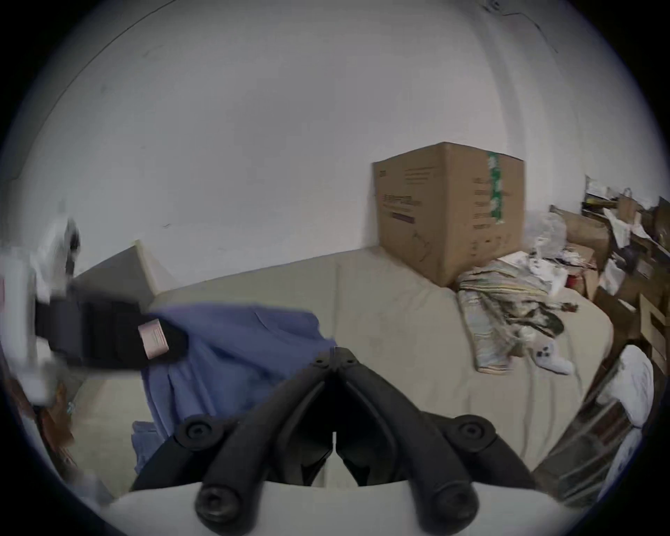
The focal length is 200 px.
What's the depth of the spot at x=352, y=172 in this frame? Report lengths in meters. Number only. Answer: 1.015
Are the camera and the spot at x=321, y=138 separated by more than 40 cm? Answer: Yes.
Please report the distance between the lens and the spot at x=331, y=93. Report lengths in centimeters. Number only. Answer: 81.7
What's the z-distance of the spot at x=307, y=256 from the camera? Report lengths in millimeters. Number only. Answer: 1131
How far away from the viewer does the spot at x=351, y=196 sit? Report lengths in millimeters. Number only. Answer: 1065
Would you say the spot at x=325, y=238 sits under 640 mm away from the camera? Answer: No.
